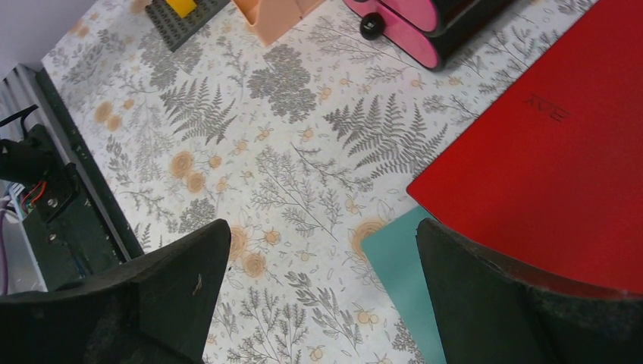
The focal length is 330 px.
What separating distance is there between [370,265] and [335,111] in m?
0.190

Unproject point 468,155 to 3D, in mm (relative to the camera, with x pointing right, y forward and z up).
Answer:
(146, 332, 30)

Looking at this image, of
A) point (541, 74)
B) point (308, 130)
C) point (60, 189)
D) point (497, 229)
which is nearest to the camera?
point (497, 229)

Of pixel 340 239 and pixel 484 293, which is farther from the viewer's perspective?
pixel 340 239

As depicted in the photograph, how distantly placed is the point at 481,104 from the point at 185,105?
0.405 metres

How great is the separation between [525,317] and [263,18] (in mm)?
457

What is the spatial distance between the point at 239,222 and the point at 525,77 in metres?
0.357

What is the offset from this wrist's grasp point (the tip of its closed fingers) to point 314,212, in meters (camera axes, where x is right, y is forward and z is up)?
(-0.011, 0.228, -0.013)

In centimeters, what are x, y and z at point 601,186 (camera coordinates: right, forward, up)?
(24.0, 28.1, -0.1)

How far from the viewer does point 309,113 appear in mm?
416

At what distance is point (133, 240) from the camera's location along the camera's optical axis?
1.495 ft

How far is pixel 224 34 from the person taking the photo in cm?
50.6

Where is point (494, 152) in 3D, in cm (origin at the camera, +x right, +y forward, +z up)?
(16.9, 32.3, 3.3)

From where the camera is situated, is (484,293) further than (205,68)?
No

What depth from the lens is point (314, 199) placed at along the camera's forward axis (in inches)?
15.03

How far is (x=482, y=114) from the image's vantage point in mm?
342

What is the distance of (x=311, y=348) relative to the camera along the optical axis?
337 mm

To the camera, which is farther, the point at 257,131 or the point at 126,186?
the point at 126,186

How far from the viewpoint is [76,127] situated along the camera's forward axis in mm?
575

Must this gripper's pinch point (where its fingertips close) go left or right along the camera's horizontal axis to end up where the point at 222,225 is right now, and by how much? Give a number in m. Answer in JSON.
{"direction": "left", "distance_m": 0.043}

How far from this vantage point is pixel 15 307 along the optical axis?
47 mm

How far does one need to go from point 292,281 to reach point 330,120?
195mm

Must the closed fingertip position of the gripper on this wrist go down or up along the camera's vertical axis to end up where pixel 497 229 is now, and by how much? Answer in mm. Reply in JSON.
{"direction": "down", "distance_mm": 22}

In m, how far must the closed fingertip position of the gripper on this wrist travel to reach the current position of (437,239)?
0.051

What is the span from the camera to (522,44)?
1.160 feet

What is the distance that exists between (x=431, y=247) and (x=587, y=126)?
277 mm

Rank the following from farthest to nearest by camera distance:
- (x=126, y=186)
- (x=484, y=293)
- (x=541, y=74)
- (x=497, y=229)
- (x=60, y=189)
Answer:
1. (x=60, y=189)
2. (x=126, y=186)
3. (x=541, y=74)
4. (x=497, y=229)
5. (x=484, y=293)
